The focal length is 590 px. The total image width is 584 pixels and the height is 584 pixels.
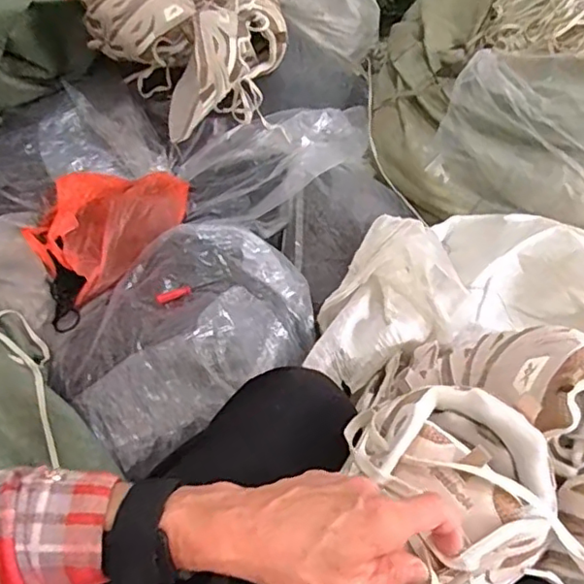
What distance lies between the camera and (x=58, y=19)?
1023mm

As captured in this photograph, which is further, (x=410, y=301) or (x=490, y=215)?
(x=490, y=215)

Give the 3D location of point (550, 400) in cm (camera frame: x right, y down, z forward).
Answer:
(19.0, 8.0, 43.7)

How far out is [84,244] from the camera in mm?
932

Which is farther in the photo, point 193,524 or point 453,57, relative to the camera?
point 453,57

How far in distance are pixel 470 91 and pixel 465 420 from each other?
773 millimetres

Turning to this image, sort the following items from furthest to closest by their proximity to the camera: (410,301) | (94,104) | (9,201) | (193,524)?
(94,104)
(9,201)
(410,301)
(193,524)

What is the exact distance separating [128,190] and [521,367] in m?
0.726

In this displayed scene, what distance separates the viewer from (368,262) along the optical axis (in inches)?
34.53

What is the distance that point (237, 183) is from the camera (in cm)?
102.6

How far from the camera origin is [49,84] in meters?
1.136

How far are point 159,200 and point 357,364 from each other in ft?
1.416

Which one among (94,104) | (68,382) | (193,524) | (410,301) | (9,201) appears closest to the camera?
(193,524)

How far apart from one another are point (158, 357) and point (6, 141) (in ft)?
1.841

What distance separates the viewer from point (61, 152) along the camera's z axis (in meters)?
1.017

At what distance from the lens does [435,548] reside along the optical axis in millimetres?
354

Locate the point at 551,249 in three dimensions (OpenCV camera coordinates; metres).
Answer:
(0.383, -0.063, 0.871)

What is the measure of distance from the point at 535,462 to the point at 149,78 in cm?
95.6

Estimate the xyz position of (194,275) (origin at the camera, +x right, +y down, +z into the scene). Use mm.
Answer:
(-143, -24, 851)

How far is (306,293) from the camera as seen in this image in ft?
2.973

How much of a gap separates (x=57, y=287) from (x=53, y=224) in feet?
0.365

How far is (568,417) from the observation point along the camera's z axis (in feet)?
1.418

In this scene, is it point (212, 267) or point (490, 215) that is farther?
point (490, 215)
